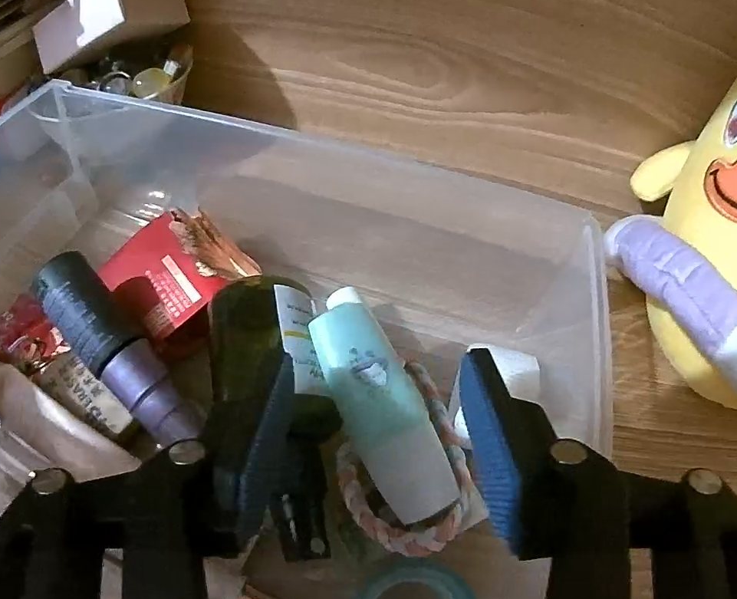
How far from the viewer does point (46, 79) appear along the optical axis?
0.700ft

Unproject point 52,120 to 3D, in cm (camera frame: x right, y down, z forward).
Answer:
(-15.8, -8.4, 18.4)

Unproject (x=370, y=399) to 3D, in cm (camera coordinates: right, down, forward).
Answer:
(0.0, 3.0, 14.0)

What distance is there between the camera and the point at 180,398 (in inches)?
5.84

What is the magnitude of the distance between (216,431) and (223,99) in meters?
0.267

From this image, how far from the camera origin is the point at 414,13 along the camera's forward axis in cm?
22.4

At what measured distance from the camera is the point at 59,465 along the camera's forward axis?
0.135 m

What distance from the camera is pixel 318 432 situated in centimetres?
14.1

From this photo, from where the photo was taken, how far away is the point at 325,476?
141 millimetres

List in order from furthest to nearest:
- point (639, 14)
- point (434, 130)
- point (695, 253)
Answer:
point (434, 130), point (639, 14), point (695, 253)

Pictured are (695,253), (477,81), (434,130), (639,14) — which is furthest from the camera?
(434,130)

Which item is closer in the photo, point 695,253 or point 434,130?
point 695,253

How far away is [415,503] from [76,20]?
0.911ft

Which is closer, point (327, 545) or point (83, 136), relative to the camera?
point (327, 545)

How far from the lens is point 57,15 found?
187 millimetres

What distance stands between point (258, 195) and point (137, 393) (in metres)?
0.095

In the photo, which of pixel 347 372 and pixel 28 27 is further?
pixel 28 27

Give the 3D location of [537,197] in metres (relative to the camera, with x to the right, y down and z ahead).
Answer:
(0.061, -0.036, 0.161)

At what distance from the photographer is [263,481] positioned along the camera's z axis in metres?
0.086

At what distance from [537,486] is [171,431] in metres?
0.117

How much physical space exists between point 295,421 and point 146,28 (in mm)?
227

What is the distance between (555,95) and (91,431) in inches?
10.93

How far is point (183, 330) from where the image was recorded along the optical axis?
0.171 metres
